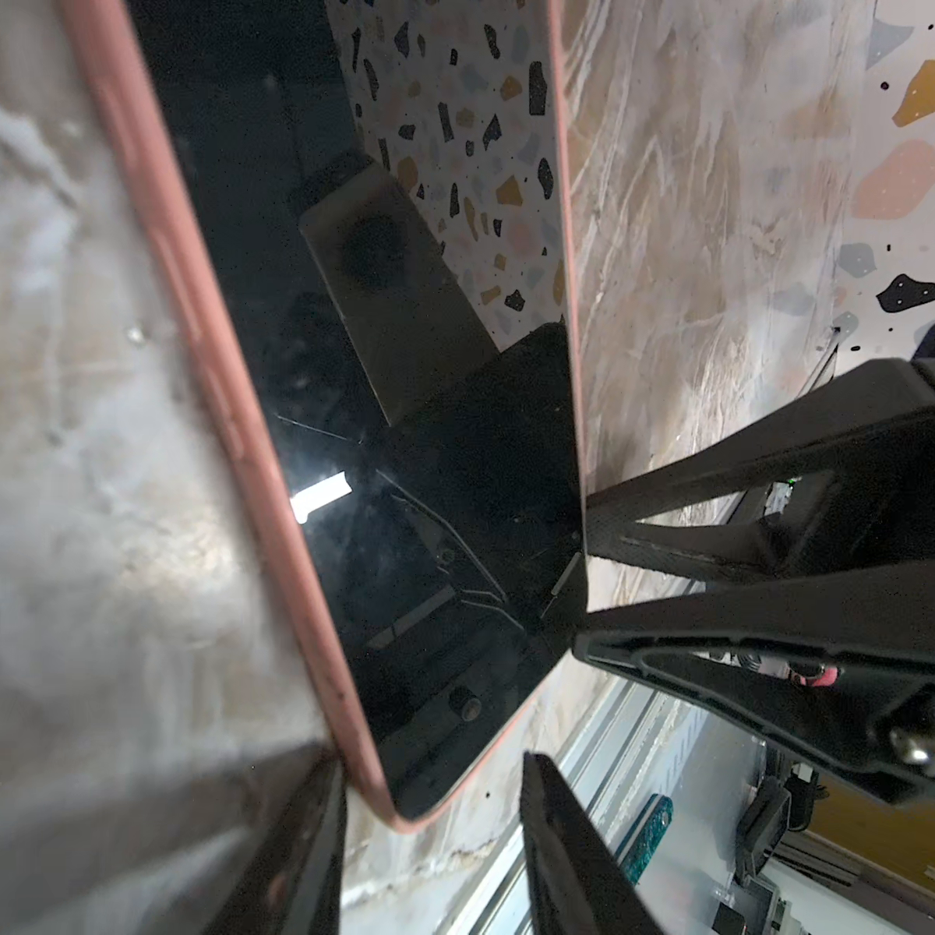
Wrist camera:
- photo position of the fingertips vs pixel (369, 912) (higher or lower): Higher.
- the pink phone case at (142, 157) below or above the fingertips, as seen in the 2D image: Above.
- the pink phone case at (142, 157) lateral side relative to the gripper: Left.
